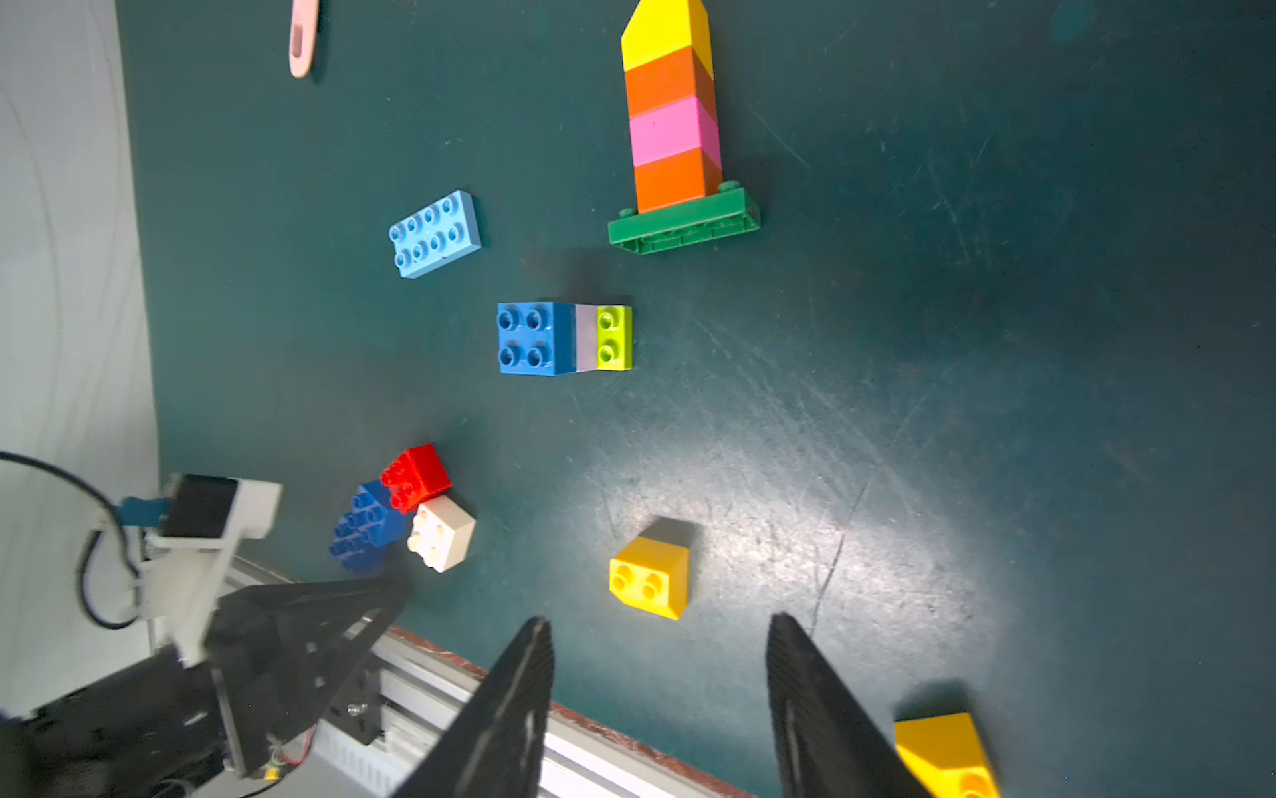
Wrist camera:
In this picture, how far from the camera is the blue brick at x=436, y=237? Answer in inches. 10.9 inches.
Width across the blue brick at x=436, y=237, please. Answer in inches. 1.4 inches.
